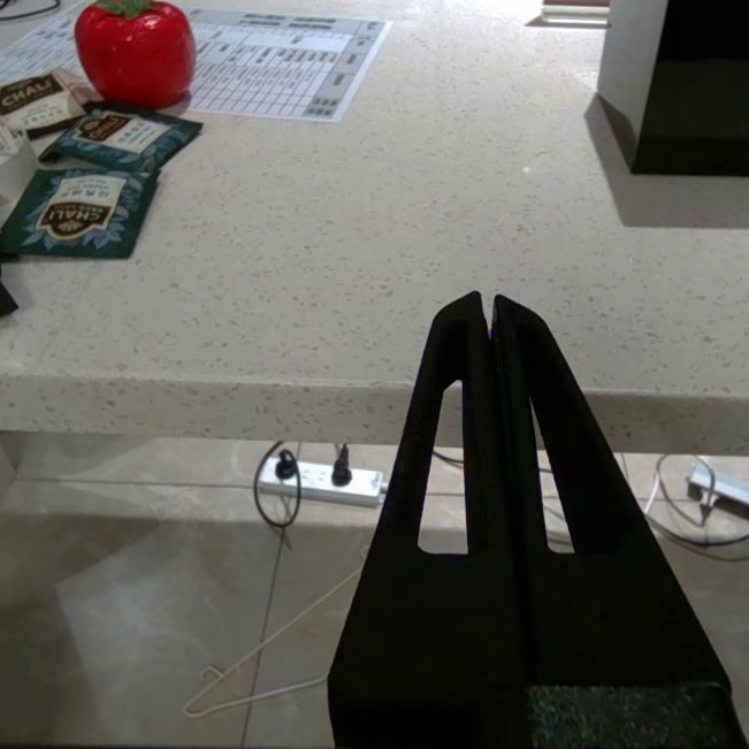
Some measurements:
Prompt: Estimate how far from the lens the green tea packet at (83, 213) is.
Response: 42 cm.

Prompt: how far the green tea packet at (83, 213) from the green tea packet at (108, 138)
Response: 9 cm.

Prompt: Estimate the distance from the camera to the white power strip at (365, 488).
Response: 135 cm.

